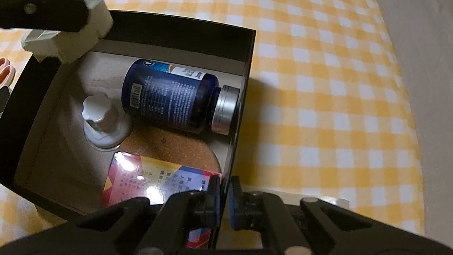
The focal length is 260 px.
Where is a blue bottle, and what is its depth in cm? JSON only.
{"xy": [184, 98], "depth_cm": 19.6}
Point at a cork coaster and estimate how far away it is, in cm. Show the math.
Pixel: (161, 144)
Opposite edges: (128, 136), (216, 156)
Apparent size = sqrt((216 - 128)^2 + (156 - 136)^2) = 90 px
Actual size: about 8.2 cm
Depth = focal length * actual size / apparent size = 260 * 8.2 / 90 = 23.7 cm
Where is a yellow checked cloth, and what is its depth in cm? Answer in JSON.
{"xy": [326, 126], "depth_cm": 26.3}
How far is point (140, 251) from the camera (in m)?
0.05
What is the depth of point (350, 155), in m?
0.25
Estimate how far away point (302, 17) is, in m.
0.34
